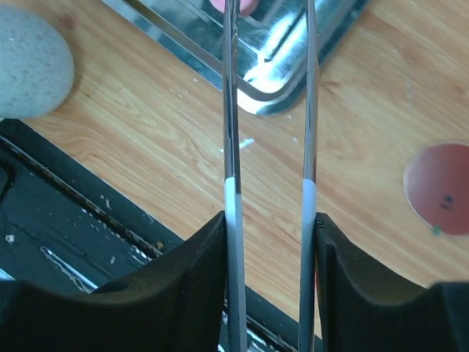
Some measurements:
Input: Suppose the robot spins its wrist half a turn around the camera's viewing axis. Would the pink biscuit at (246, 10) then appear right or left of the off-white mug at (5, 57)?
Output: left
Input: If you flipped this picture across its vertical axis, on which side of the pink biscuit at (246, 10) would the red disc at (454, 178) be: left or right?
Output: left
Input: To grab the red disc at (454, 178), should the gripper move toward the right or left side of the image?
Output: right
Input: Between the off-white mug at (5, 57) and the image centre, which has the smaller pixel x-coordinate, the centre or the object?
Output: the object
